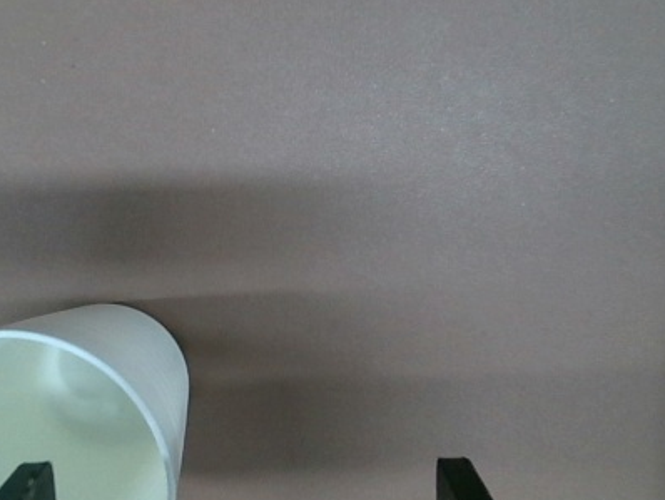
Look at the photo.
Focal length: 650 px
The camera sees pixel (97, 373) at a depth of 22.5 centimeters.
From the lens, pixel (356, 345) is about 23.0 centimeters away.
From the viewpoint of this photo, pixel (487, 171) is 22.6 centimeters away.
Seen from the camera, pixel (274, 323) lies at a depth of 22.8 centimeters.
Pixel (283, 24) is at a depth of 21.5 centimeters.
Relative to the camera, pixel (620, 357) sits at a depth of 23.6 centimeters.
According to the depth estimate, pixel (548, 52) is 22.2 centimeters from the camera.
